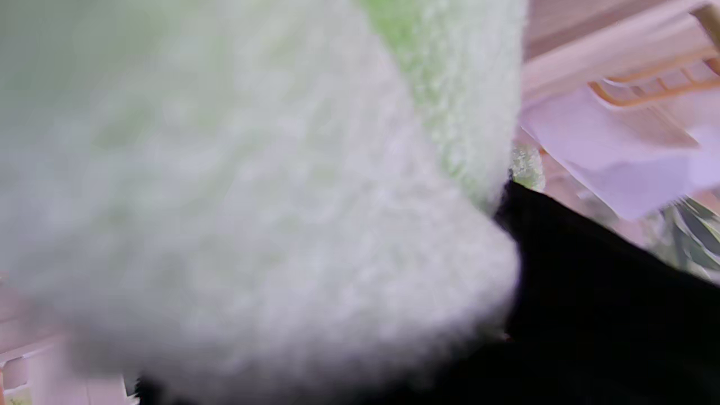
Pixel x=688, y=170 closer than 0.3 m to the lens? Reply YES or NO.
NO
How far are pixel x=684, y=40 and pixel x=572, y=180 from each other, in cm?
roughly 21.0 cm
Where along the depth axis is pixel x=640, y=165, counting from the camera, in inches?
roughly 19.1 in
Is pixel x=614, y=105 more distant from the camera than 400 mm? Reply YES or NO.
YES
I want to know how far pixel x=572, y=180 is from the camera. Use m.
roughly 0.479 m
